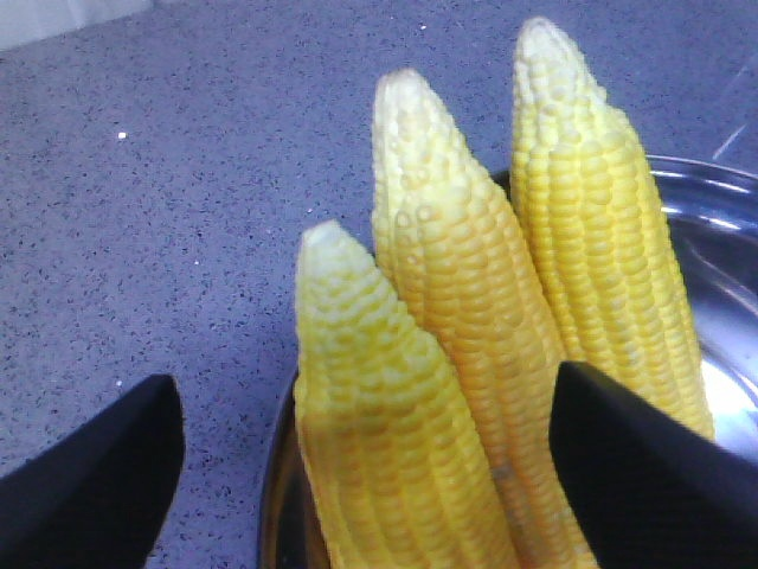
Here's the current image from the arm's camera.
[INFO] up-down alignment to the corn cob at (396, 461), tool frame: down 0.020 metres
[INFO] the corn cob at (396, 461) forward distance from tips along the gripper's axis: 0.007 metres
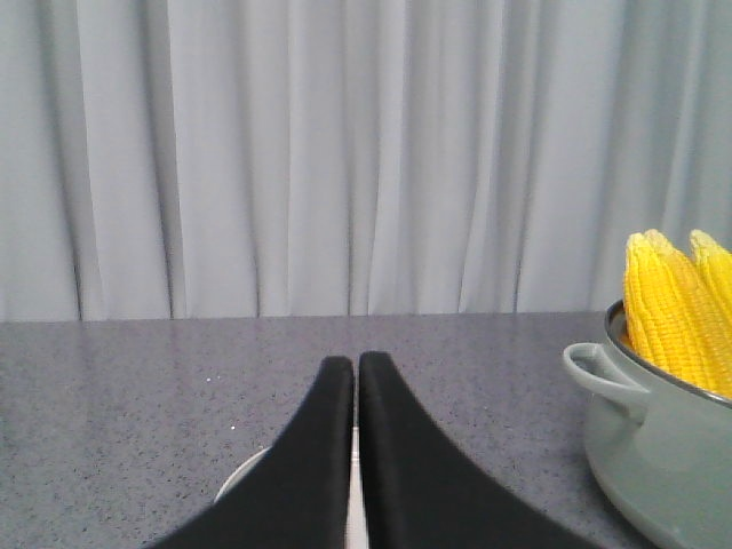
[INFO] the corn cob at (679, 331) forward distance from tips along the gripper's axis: 0.248 metres
